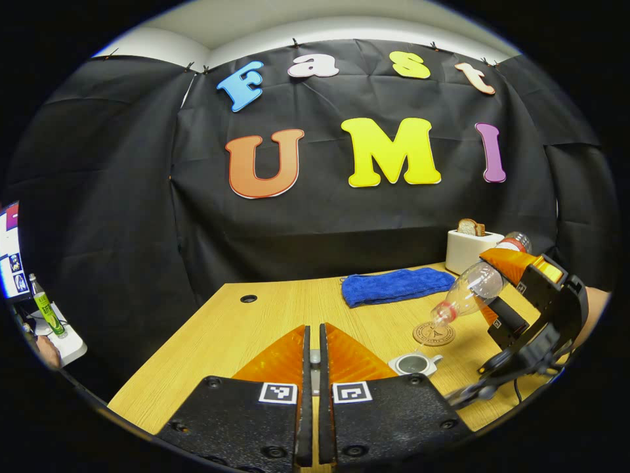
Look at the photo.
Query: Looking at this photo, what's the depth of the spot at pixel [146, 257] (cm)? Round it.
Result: 56
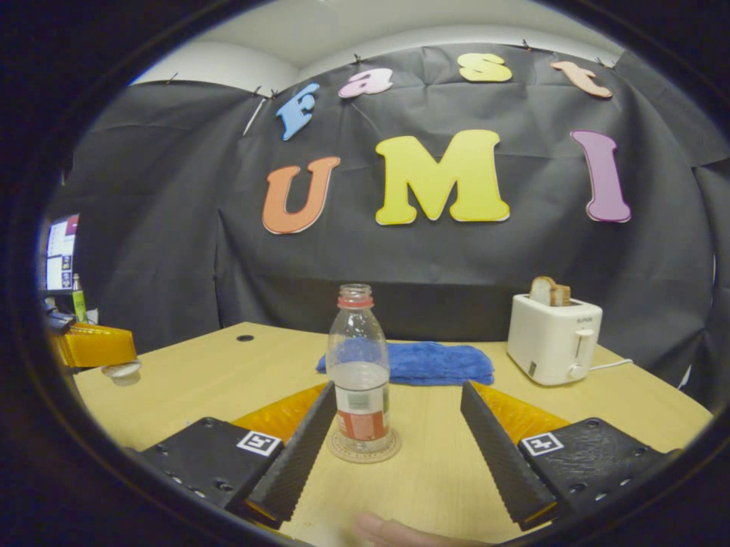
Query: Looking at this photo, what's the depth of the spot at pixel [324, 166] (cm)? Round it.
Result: 79
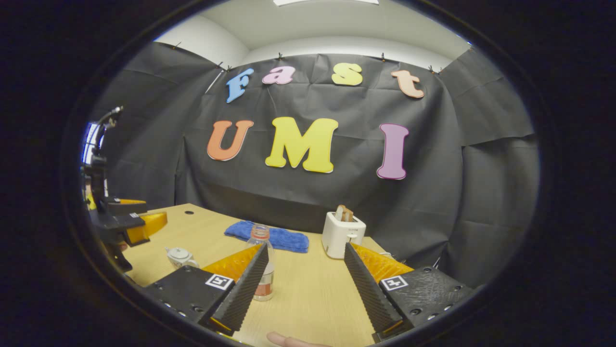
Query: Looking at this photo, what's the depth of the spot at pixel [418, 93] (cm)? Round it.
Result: 62
